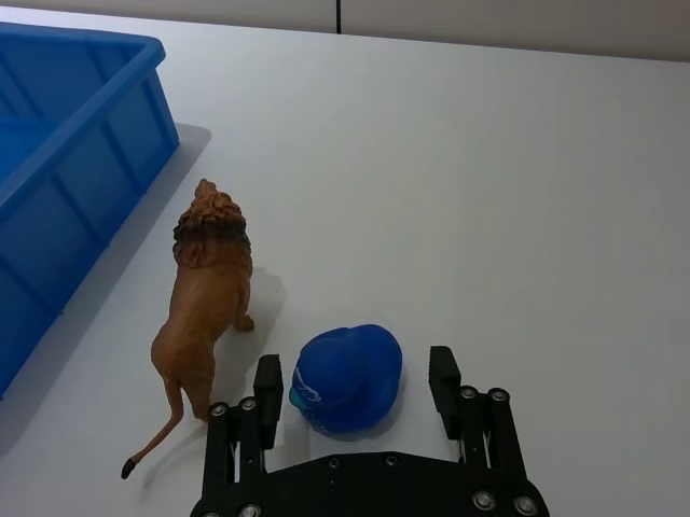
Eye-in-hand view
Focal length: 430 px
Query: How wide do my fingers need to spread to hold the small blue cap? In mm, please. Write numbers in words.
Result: Forty-seven millimetres.
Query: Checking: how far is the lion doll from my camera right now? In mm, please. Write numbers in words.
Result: One hundred seventy-five millimetres.
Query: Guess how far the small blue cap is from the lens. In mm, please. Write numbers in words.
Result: One hundred seventy-four millimetres.
